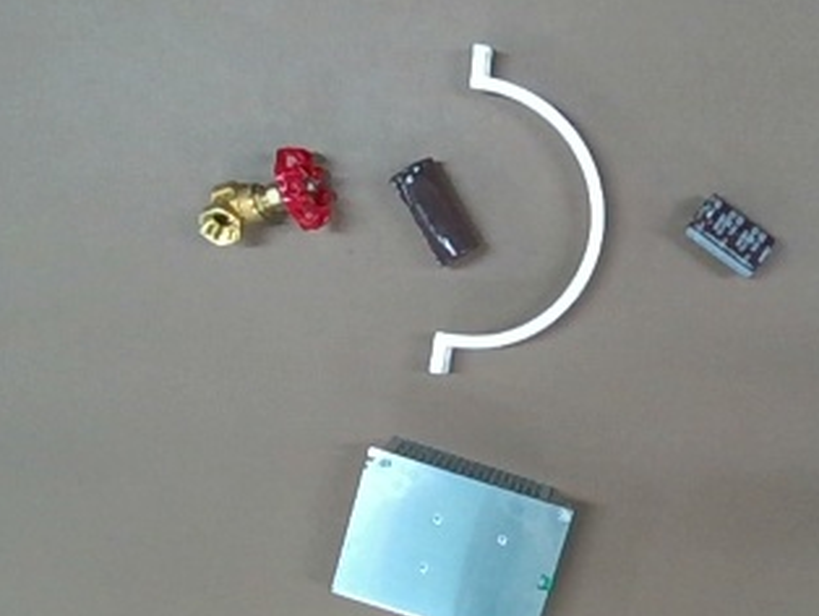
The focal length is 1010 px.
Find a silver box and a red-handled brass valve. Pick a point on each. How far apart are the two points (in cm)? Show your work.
Silver box: at (452, 539), depth ≈ 62.3 cm
Red-handled brass valve: at (296, 194), depth ≈ 58.9 cm
Difference across the image ≈ 22.4 cm
Depth difference = 62.3 − 58.9 = 3.4 cm
Distance = √(difference across the image² + depth difference²) = √(22.4² + 3.4²) = 22.7 cm
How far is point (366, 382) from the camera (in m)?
0.651
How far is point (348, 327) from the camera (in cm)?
64.6
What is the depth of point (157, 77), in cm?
63.0
